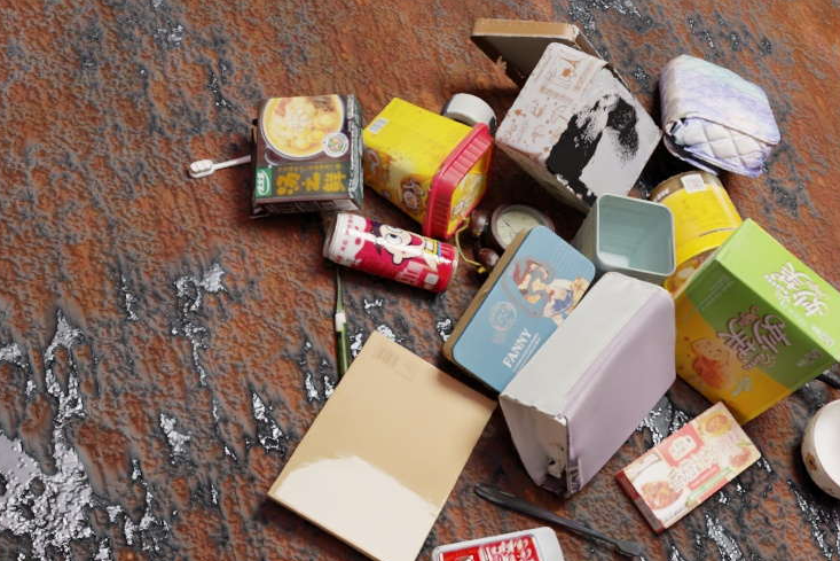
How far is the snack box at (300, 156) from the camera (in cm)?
108.4
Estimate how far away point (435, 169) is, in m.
1.082
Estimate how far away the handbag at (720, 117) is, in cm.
127.2
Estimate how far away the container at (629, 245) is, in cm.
115.7
